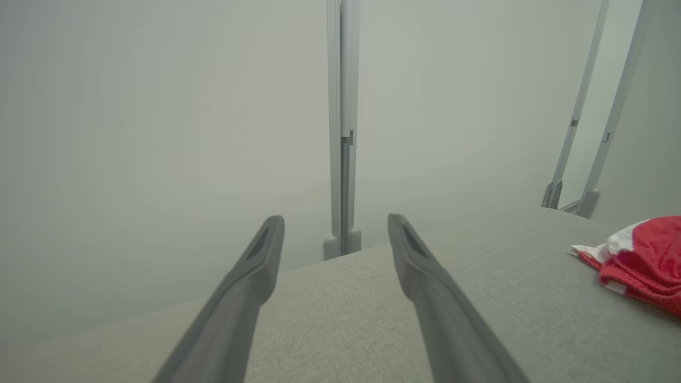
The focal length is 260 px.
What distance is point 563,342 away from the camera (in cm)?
22.7

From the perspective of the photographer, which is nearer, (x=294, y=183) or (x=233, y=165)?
(x=233, y=165)

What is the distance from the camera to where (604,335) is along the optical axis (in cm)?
23.1

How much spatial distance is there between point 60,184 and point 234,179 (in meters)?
0.266

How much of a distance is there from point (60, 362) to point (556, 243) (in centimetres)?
62.8

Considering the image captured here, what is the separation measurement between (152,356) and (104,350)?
0.182 feet

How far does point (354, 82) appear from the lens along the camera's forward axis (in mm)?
574

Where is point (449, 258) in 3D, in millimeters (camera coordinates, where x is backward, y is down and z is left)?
(-363, 77, -151)

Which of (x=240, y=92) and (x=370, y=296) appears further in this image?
(x=240, y=92)

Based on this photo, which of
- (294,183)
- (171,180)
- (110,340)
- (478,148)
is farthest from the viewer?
(478,148)

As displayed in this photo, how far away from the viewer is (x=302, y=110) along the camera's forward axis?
1.765 feet

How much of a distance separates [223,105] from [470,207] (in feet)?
2.702

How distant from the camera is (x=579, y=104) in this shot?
3.184ft

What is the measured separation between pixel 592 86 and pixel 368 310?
1274 mm

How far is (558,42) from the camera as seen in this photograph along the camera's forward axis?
81.2 cm

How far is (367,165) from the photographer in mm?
669

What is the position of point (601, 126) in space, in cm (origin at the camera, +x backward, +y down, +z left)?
(-105.2, -32.4, -110.2)

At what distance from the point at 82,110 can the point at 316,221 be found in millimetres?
467

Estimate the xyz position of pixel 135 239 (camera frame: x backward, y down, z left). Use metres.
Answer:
(-0.471, 0.067, 0.378)

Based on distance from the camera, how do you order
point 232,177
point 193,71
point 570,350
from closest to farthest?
point 570,350
point 193,71
point 232,177

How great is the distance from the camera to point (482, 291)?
293mm

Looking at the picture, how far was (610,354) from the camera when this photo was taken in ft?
0.699
